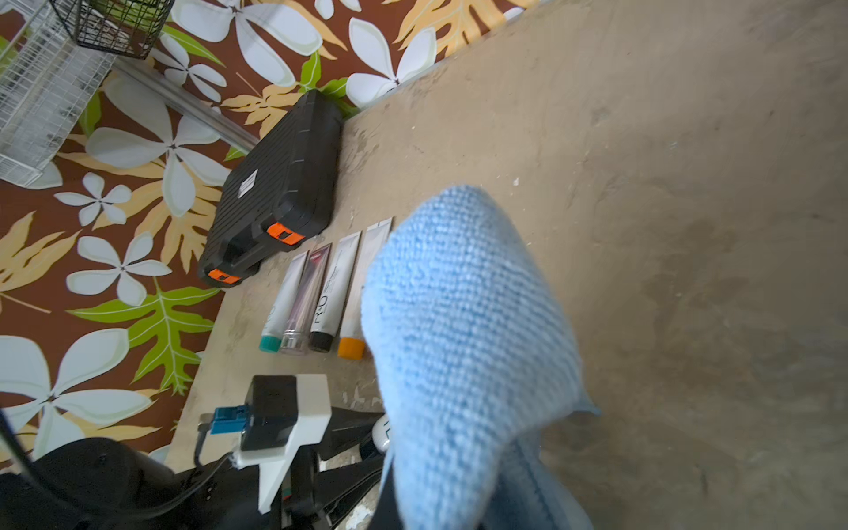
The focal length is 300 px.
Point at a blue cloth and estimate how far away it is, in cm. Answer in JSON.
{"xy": [469, 337], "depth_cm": 5.6}
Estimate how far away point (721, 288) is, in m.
0.178
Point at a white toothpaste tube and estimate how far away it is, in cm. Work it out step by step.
Location: (275, 324)
Edge pixels: (267, 351), (297, 254)
Apparent span = sqrt((297 - 267)**2 + (351 - 254)**2) = 102 px
True span ~ 16.0 cm
Depth = focal length * true span / apparent span = 300 * 16.0 / 102 = 47.1 cm
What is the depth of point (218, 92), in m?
0.662
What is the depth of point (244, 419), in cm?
17.3
